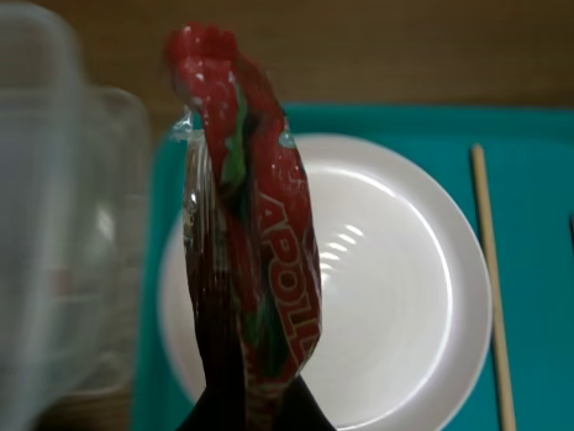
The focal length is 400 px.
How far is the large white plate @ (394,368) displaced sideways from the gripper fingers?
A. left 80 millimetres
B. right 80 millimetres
B. right 80 millimetres
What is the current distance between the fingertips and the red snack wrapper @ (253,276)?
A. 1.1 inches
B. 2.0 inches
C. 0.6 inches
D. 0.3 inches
A. 1.1 inches
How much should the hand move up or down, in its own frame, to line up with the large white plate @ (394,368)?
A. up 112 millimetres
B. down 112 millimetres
B. down 112 millimetres
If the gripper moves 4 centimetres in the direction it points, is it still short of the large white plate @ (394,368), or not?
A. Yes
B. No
A. Yes
